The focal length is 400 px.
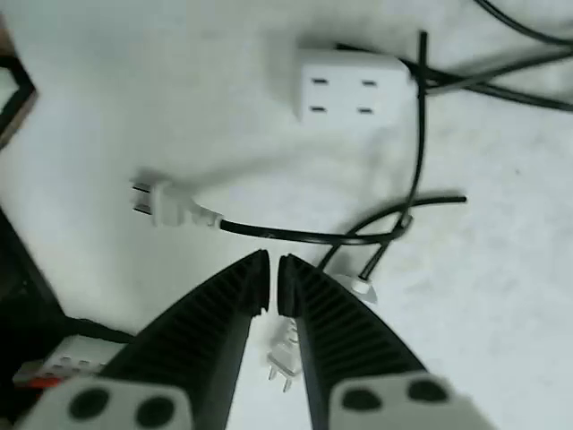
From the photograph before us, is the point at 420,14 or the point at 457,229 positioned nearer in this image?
the point at 420,14

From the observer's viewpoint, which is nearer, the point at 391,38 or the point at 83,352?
the point at 391,38

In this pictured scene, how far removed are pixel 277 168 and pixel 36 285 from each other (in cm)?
15.4

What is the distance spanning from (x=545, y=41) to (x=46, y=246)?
0.28 meters

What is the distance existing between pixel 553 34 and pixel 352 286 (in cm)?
16.2

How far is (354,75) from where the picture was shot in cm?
18.3

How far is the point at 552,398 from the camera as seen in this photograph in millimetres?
294

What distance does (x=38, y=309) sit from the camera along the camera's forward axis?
23.7 centimetres

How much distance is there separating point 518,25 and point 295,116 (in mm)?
113

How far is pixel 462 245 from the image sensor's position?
24.0 cm

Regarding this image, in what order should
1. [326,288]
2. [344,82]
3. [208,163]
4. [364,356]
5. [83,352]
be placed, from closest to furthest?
[364,356]
[326,288]
[344,82]
[208,163]
[83,352]

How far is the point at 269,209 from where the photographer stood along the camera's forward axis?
225 mm

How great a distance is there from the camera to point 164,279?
240mm

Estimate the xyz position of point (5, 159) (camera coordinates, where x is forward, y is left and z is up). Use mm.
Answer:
(208, 149, 29)

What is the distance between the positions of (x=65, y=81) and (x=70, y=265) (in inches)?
4.06

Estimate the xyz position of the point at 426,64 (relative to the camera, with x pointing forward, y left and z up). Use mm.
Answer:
(193, -62, 72)

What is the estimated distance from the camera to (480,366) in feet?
0.91

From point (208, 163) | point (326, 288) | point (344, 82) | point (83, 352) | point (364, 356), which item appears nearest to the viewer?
point (364, 356)

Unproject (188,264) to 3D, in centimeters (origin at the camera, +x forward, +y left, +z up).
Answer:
(23.7, 6.3, -2.9)

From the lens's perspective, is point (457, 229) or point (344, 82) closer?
point (344, 82)

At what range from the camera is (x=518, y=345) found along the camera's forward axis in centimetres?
27.2

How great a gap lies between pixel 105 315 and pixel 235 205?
0.361ft

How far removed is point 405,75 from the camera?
7.25 inches
